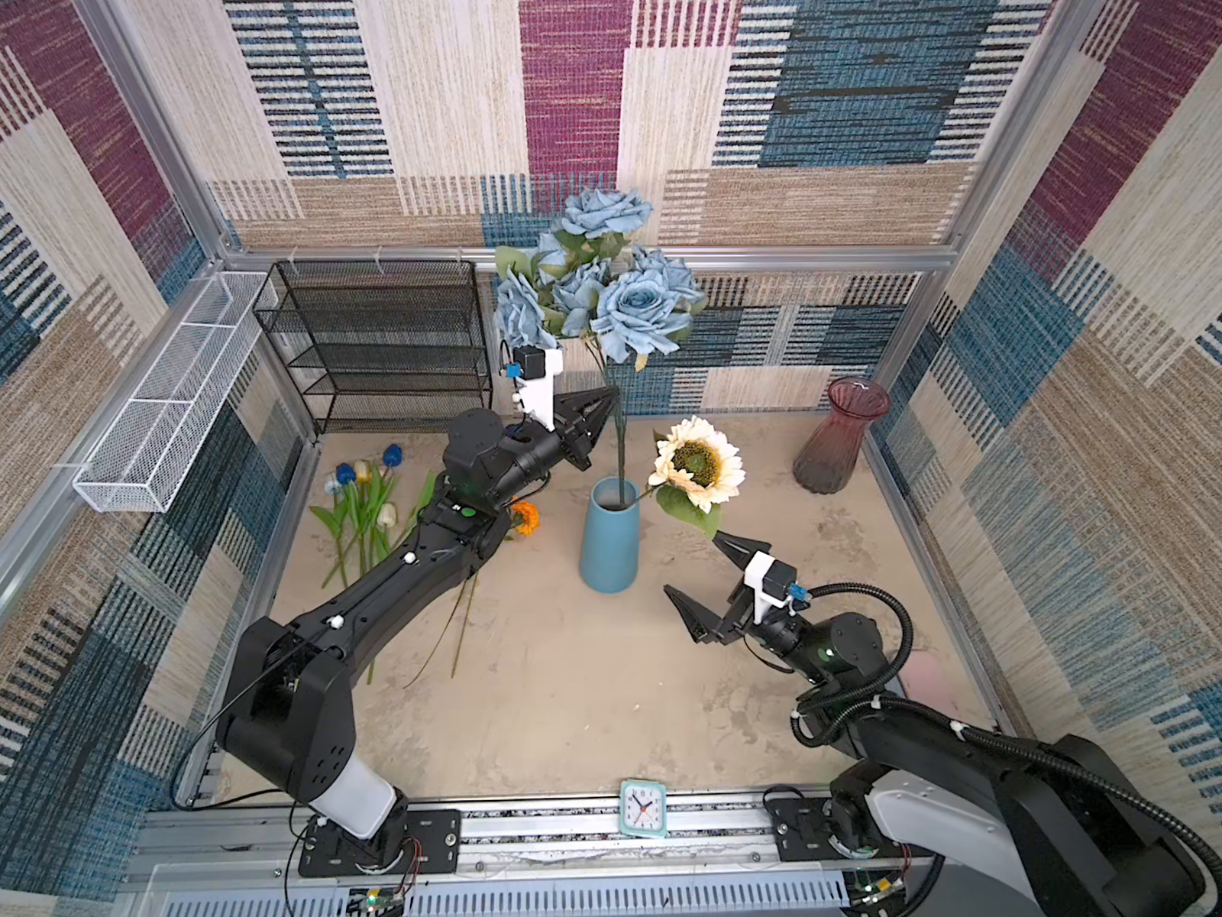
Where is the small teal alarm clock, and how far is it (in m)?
(641, 804), 0.757 m
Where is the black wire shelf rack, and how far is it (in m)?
(369, 347), 1.121 m
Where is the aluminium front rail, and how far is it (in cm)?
(712, 861), 73.7 cm
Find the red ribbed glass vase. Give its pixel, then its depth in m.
(826, 464), 1.069 m
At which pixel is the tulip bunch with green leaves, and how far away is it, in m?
(360, 508), 1.066 m
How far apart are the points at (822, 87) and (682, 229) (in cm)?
26.2
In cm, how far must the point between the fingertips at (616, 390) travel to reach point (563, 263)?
16.4
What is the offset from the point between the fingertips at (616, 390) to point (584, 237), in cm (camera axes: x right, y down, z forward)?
-4.2, -14.5, -10.4
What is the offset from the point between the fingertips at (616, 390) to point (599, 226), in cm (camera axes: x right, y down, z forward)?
-2.8, -14.8, -12.3
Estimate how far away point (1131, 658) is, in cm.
69.4
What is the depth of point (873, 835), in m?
0.65
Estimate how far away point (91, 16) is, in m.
0.70
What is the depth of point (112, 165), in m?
0.74
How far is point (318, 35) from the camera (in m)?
0.74
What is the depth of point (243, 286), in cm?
94.8
